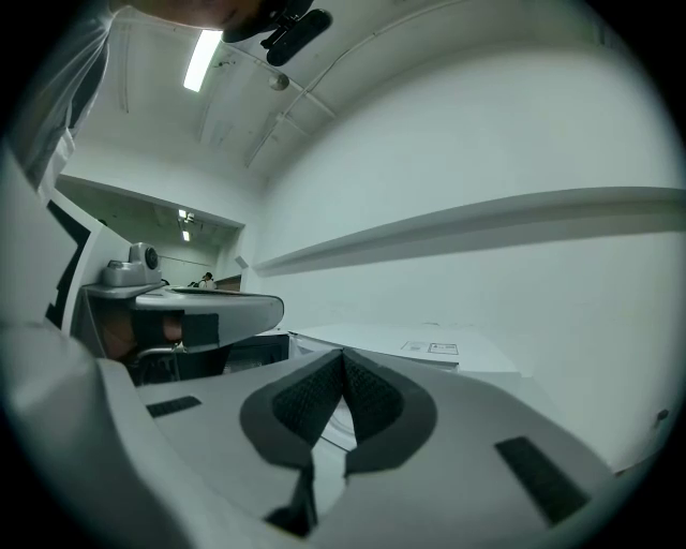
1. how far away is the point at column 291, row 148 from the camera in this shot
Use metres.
1.829 metres
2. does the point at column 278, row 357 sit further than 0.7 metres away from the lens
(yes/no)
no
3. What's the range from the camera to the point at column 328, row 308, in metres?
1.166 metres
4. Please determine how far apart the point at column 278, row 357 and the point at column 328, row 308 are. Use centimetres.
85.1 centimetres
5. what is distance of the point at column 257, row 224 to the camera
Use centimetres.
222.6 centimetres
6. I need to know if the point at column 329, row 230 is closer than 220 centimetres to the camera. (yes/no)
yes
